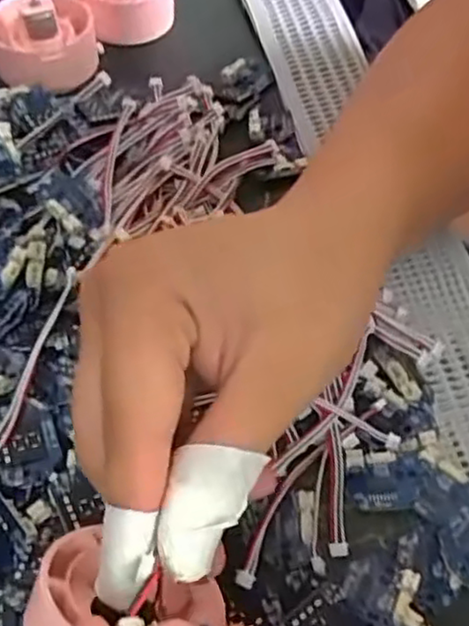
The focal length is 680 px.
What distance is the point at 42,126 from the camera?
33.6 cm

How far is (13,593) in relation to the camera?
20.7 cm

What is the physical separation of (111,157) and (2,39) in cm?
10.7

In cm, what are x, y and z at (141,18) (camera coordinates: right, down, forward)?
(-5.1, -15.6, 39.5)

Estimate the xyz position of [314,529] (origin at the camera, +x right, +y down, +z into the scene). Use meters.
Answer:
(0.028, 0.076, 0.228)

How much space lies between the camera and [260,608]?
20.8 centimetres

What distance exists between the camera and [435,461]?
0.242m

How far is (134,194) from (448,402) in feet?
0.527

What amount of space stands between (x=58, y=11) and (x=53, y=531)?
0.917 ft

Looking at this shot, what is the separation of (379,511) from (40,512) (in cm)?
12.0

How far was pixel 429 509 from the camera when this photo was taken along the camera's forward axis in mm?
235

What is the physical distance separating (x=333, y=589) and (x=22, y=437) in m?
0.118

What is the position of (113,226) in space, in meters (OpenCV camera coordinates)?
(-0.052, -0.035, 0.295)

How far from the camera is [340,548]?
0.227 m

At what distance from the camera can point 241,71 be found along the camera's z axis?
15.09 inches

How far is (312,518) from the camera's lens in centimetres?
23.0

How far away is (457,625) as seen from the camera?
8.37 inches

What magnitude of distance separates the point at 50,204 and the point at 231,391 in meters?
0.159
